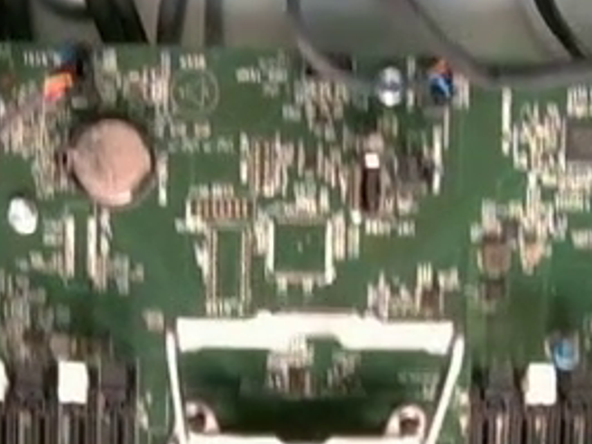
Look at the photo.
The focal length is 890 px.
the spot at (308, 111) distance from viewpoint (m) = 0.235
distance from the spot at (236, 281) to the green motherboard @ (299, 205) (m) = 0.026
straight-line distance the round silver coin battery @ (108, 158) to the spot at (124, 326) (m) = 0.045
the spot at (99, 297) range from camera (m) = 0.234
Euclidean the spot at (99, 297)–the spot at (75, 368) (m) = 0.024
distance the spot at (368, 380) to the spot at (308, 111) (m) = 0.073
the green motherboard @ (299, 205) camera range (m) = 0.235
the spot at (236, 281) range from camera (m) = 0.235
